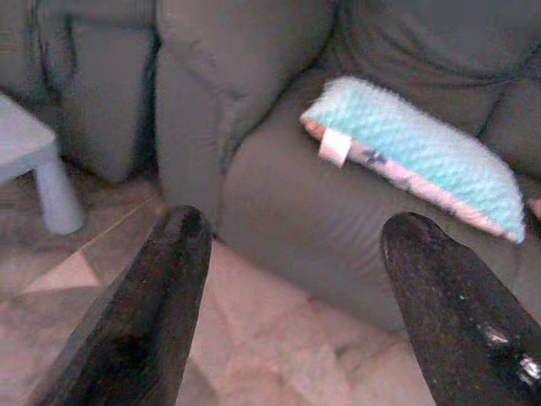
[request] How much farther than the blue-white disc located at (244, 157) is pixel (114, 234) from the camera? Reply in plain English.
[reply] The camera can't see the blue-white disc from here.
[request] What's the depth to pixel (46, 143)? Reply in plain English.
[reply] Looks like 60.9 cm.
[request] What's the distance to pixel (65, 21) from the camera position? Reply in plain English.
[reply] Approximately 56.2 cm.
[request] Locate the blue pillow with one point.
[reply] (414, 157)
